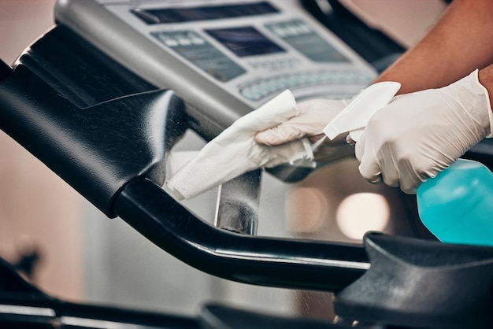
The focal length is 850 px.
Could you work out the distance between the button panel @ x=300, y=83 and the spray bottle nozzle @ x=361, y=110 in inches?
Roughly 10.2 inches in a straight line.

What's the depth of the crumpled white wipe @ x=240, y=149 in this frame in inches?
I'd estimate 34.5 inches.

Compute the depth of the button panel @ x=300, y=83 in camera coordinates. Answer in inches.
Roughly 43.8 inches.

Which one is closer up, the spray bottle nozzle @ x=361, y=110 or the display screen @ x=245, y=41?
The spray bottle nozzle.

